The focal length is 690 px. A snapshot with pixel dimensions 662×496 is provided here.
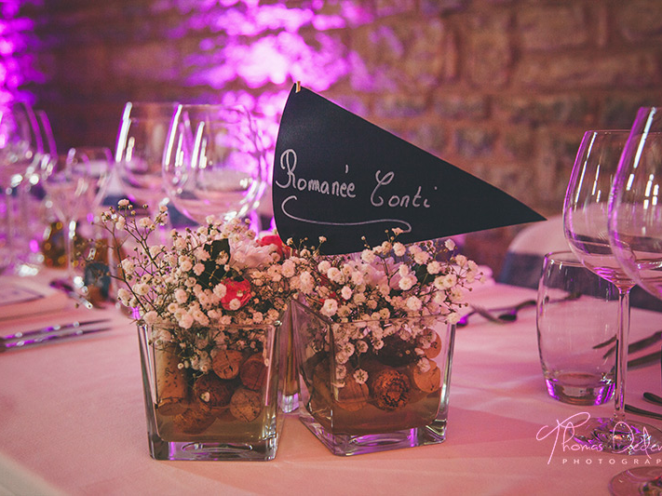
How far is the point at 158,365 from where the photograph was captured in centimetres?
69

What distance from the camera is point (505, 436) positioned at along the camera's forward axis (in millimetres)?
741

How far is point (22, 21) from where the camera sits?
5020mm

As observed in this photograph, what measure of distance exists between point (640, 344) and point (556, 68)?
1.71 metres

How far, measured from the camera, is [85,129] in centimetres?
469

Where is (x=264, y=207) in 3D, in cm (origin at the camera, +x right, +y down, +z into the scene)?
(-23, -14, 242)

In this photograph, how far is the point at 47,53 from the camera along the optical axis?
488 centimetres

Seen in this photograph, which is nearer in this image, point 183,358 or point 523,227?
point 183,358

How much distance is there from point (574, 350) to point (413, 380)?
0.86 feet

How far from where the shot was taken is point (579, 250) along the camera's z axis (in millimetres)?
763

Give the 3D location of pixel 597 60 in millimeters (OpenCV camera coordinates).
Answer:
(920, -647, 2395)

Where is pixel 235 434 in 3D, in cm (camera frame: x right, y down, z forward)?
(-9, 18, 69)

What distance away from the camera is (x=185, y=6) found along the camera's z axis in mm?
3927

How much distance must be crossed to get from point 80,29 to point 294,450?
4554 mm

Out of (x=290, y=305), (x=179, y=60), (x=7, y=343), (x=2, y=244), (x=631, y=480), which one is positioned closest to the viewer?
(x=631, y=480)

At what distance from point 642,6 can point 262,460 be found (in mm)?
2134

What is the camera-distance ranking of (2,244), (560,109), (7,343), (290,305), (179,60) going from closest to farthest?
(290,305), (7,343), (2,244), (560,109), (179,60)

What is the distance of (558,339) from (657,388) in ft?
0.51

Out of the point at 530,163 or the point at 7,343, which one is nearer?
the point at 7,343

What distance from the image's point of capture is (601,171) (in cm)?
74

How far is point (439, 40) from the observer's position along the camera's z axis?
281cm

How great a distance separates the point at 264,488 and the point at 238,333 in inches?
5.7

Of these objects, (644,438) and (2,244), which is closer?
(644,438)
